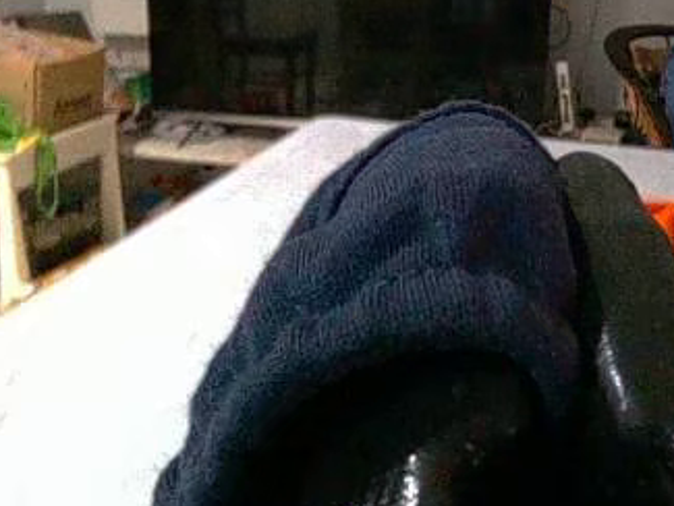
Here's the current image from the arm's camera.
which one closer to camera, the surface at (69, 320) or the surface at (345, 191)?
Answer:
The surface at (345, 191).
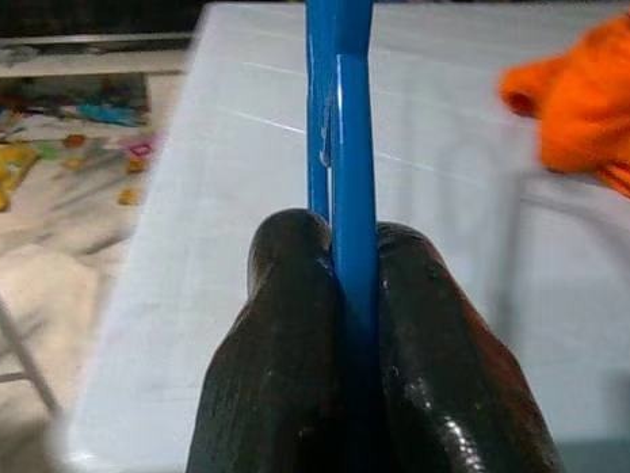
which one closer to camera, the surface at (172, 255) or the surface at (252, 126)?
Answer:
The surface at (172, 255).
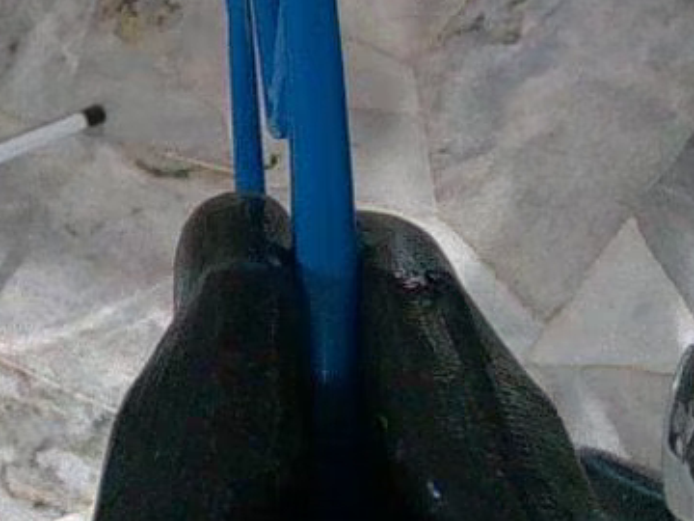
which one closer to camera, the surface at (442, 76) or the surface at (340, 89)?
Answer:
The surface at (340, 89).
